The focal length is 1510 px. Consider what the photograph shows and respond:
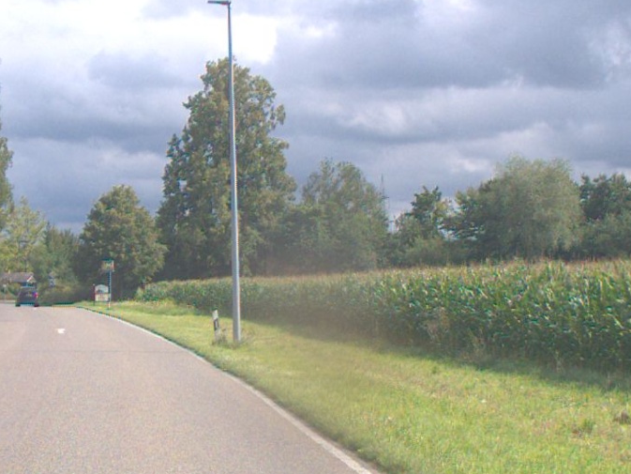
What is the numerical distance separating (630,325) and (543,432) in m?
11.3

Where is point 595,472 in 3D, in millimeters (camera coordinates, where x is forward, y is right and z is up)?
(11899, 2141, -1727)

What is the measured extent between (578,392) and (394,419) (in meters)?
6.39

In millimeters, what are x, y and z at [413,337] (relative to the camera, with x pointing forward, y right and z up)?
(42082, 2658, -2647)

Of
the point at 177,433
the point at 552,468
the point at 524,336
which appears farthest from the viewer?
the point at 524,336

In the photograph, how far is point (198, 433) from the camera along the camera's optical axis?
15.5 m

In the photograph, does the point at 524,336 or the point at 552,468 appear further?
the point at 524,336

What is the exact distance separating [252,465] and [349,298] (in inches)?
1480

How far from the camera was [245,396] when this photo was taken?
2102 centimetres

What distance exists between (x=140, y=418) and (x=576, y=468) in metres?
6.73

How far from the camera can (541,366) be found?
28.4 m

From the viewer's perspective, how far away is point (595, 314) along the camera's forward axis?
28.0 m

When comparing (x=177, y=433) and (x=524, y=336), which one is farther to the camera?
(x=524, y=336)

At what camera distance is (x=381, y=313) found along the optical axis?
45554mm

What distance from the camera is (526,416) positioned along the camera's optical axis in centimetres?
1714

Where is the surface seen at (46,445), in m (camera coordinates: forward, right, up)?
(14.09, -2.54, -1.87)

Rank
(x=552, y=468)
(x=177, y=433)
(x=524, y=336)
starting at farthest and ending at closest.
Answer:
1. (x=524, y=336)
2. (x=177, y=433)
3. (x=552, y=468)

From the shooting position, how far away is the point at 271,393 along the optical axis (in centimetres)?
2165

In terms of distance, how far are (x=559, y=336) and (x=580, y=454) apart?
15.9 meters

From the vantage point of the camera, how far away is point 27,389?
22169 millimetres

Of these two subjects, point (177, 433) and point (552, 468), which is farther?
point (177, 433)

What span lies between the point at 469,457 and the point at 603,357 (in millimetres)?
15417

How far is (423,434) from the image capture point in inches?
568
